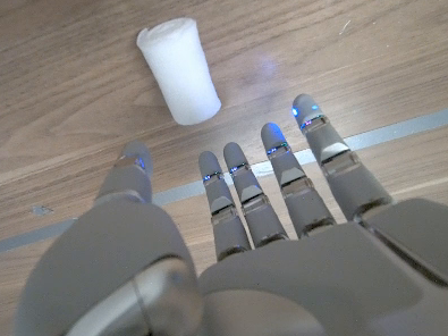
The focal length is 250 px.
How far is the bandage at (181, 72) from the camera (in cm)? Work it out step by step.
Real size ~ 3.1 cm
Edge pixels: (156, 80), (206, 65)
Size in pixels = sqrt((206 - 156)**2 + (80 - 65)**2) = 52 px
Depth = focal length * real size / size in pixels = 250 * 3.1 / 52 = 14.9 cm
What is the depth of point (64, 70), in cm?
16.5
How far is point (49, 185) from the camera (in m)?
0.230
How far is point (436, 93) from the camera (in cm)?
20.8
